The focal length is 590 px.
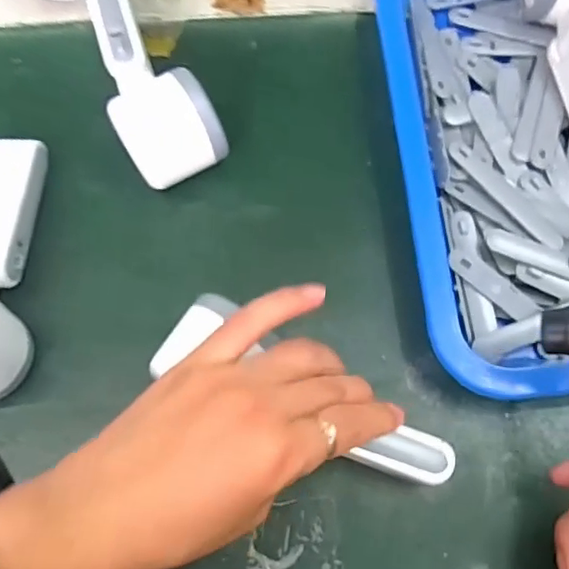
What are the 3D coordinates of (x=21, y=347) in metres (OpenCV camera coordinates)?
(-0.149, 0.038, 0.346)

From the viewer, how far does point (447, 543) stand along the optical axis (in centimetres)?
31.0

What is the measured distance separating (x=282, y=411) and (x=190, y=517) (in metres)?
0.06

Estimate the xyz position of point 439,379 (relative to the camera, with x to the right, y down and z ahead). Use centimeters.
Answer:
(9.5, 5.9, 34.7)

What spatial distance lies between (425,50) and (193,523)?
1.137 feet

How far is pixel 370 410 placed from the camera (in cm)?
28.1

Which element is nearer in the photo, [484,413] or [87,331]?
[484,413]

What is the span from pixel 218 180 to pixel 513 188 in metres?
0.19

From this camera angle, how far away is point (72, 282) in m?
0.38

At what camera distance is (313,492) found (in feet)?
1.06

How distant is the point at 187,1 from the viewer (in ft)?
1.49

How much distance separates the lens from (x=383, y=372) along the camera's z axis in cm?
34.7

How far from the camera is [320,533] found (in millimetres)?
317

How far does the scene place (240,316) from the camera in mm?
270

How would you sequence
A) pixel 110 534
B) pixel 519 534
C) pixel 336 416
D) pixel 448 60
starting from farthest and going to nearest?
1. pixel 448 60
2. pixel 519 534
3. pixel 336 416
4. pixel 110 534

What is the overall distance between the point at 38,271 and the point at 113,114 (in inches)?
4.18

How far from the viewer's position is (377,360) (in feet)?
1.15

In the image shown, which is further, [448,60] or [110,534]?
[448,60]

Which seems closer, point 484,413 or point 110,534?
point 110,534

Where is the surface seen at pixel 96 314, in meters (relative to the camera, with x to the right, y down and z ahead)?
(-0.118, 0.021, 0.383)

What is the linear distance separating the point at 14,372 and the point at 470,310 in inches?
10.63

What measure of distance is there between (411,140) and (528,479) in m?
0.21

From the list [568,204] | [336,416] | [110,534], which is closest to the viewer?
[110,534]
